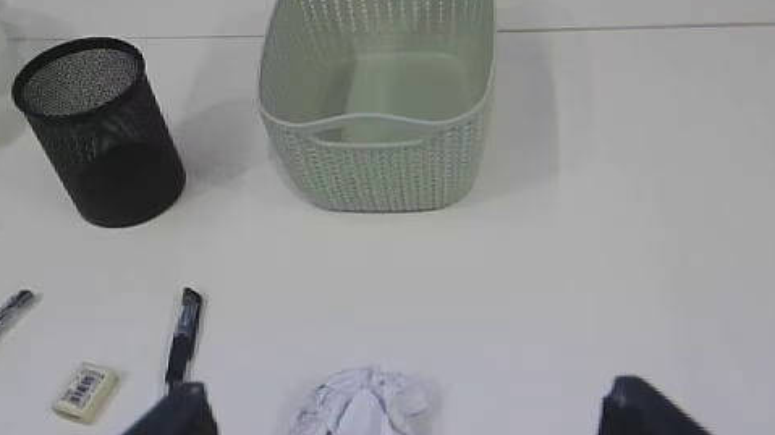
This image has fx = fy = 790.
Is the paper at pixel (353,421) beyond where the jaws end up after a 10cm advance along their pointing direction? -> yes
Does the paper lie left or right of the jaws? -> left
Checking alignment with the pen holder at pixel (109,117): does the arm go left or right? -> left
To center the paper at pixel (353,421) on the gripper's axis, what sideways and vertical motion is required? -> left: 2.1cm, down: 18.0cm
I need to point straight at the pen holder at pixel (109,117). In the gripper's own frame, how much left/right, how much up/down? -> left: 17.4cm, down: 6.4cm
